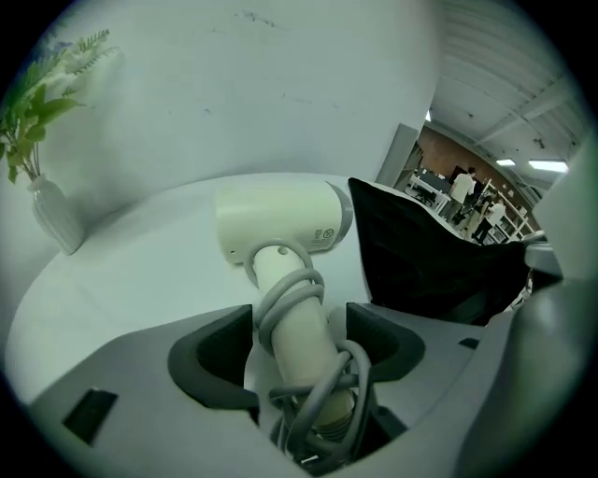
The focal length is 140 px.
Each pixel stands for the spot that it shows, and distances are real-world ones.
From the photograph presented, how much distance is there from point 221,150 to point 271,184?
0.699 ft

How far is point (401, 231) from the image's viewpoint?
228 millimetres

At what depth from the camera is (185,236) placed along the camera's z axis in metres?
0.159

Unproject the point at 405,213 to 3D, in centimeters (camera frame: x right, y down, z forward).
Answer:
(24.5, -5.7, 27.8)

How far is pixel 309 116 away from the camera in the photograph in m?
0.303

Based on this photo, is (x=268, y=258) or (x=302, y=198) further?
(x=302, y=198)

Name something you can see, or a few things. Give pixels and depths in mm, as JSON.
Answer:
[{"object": "handle", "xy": [296, 321], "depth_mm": 73}]

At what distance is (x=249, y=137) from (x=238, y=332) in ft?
1.091

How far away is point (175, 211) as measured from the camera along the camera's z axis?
0.613 ft

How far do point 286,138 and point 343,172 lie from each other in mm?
351

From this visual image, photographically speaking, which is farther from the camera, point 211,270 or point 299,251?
point 211,270

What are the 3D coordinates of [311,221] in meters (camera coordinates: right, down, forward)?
(0.011, -0.015, 0.125)

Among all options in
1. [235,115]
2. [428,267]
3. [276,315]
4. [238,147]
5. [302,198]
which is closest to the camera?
[276,315]

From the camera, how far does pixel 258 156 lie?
11.64 inches

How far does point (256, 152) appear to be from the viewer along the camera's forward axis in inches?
11.28

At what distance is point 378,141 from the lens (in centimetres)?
61.5

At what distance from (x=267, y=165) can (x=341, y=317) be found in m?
0.352

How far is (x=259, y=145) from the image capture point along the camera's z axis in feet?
0.916
